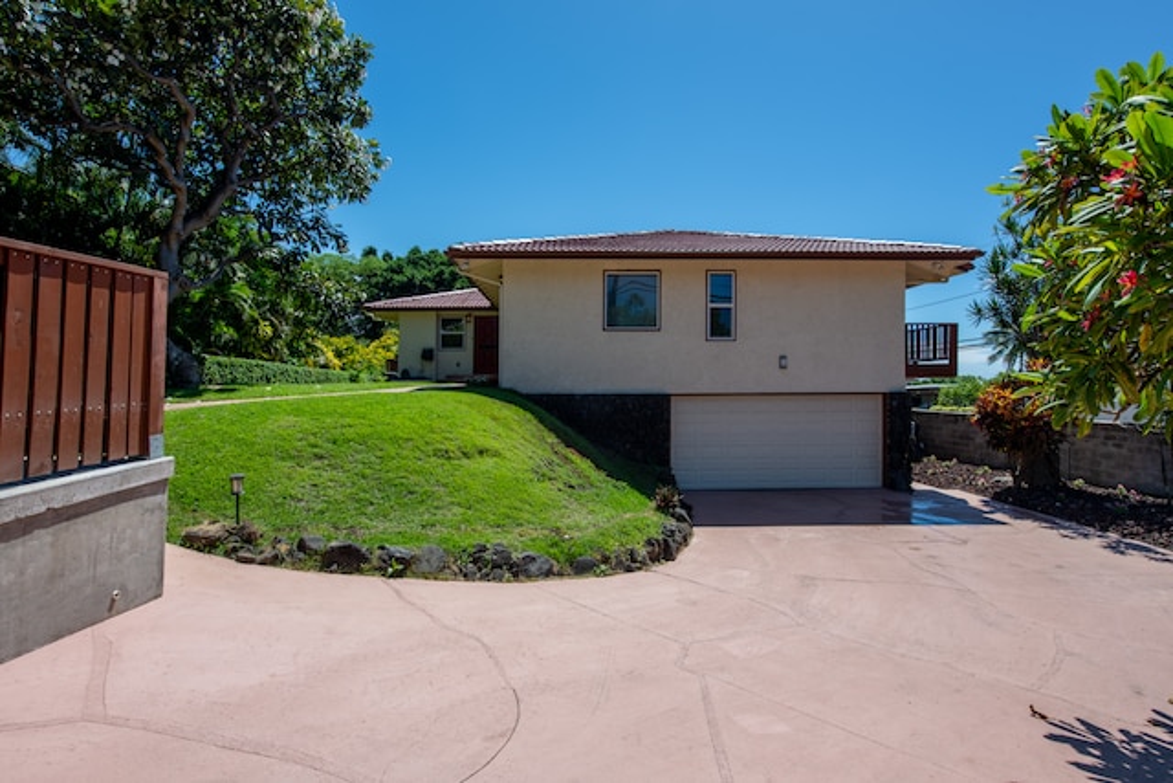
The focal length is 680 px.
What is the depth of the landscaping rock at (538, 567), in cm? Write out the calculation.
Endpoints: (516, 565), (555, 565)
True span ≈ 40.3 cm
Apparent span = 555 − 516 = 39 px
Depth = focal length × true span / apparent span = 680 × 40.3 / 39 = 702.7 cm
